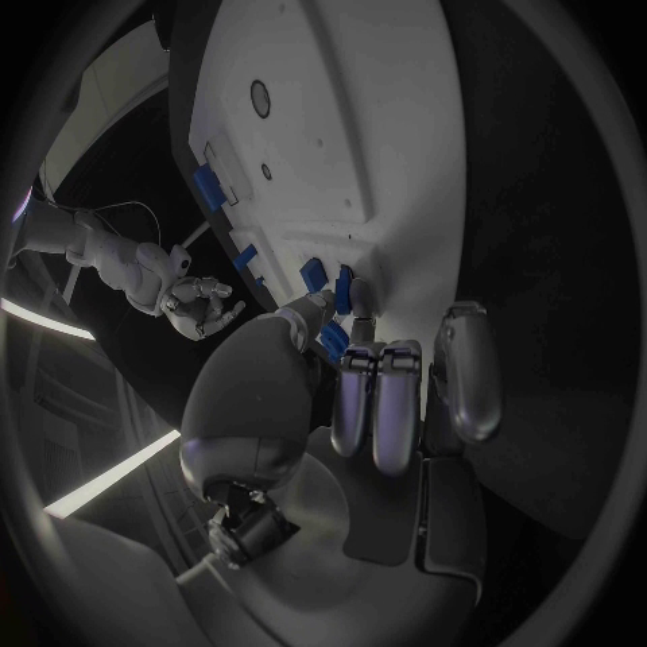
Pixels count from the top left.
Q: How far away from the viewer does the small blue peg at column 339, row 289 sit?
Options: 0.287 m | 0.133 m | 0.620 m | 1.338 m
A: 0.133 m
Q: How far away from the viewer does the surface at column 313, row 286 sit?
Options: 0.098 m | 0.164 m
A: 0.164 m
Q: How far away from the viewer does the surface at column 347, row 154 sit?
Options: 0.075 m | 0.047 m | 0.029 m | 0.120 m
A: 0.075 m
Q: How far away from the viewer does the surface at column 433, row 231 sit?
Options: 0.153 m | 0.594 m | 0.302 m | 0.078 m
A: 0.078 m
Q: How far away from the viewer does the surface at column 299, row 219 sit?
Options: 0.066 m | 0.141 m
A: 0.141 m
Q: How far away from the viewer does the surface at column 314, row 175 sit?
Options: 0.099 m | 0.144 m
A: 0.099 m
